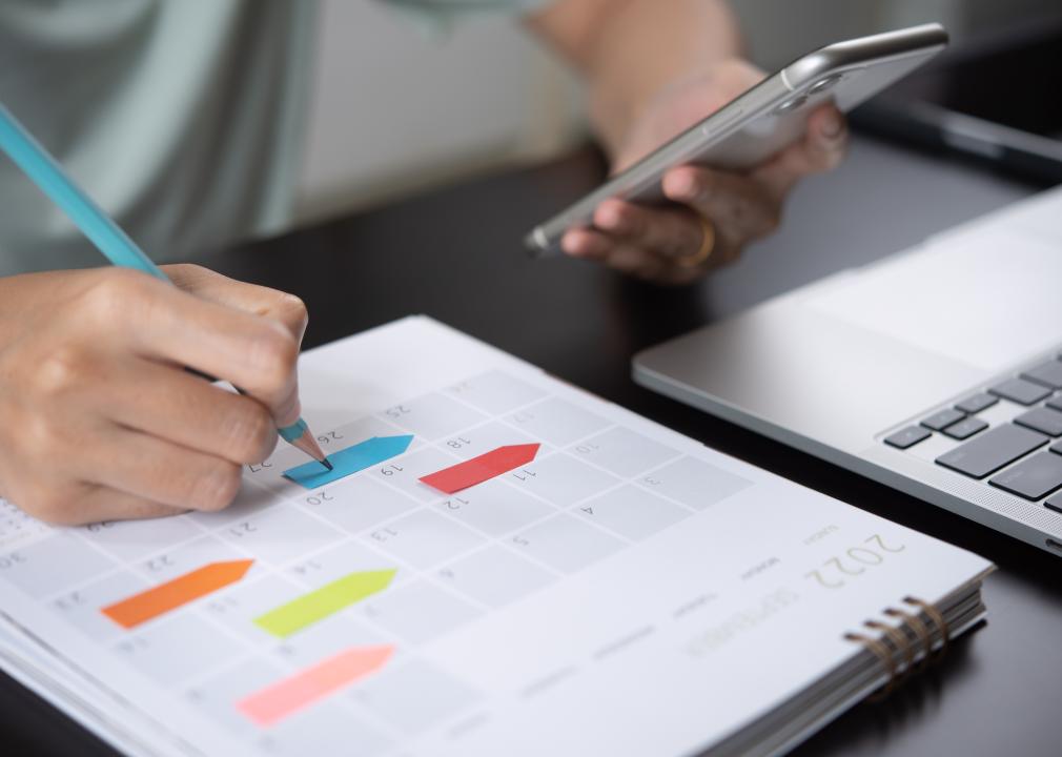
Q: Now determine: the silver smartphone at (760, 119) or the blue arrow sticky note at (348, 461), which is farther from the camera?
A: The silver smartphone.
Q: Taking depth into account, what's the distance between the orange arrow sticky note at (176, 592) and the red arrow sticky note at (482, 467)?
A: 106mm.
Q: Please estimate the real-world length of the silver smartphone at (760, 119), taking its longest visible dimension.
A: 168mm.
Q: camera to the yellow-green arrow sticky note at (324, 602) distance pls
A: 501mm.
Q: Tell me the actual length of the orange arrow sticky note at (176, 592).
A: 41mm.
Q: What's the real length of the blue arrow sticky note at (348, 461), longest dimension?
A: 40mm.
